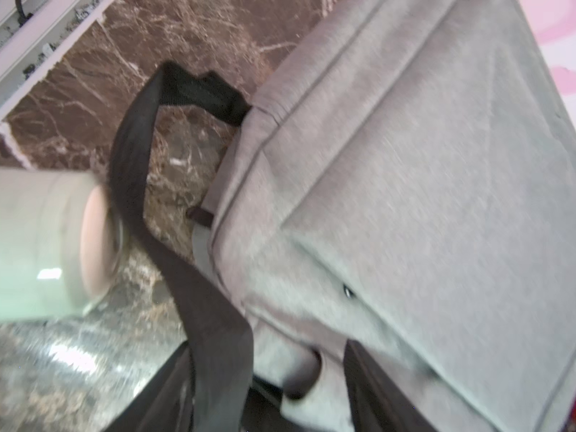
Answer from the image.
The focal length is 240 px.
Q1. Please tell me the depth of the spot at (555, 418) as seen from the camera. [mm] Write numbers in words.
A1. two hundred forty-three millimetres

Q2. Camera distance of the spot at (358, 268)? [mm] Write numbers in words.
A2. one hundred fifty-one millimetres

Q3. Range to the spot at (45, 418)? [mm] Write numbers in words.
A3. one hundred forty-six millimetres

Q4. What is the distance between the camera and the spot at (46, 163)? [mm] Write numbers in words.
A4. one hundred thirty-five millimetres

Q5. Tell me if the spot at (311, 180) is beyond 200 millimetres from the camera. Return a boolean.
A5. false

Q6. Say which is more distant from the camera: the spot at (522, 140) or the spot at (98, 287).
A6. the spot at (522, 140)

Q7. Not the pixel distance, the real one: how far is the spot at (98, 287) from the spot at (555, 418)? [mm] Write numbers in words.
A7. three hundred eighty-seven millimetres

